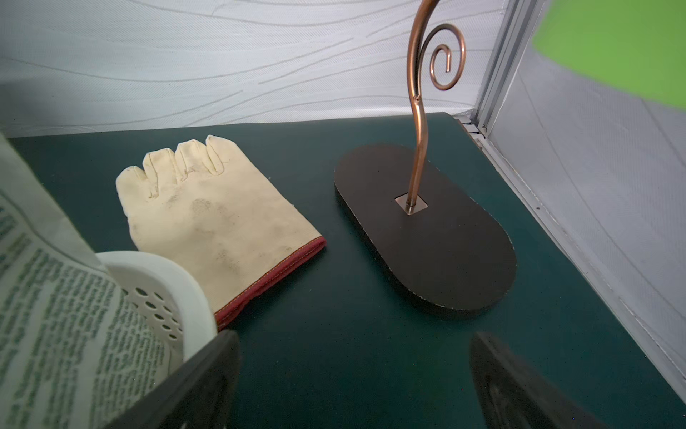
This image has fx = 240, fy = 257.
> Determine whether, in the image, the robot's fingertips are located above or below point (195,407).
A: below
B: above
B
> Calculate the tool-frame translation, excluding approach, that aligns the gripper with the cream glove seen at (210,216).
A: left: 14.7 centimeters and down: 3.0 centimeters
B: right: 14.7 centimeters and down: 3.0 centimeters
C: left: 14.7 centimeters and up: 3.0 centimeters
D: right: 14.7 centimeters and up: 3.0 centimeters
A
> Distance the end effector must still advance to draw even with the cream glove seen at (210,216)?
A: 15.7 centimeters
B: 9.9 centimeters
A
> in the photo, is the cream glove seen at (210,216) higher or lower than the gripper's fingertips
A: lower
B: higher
B
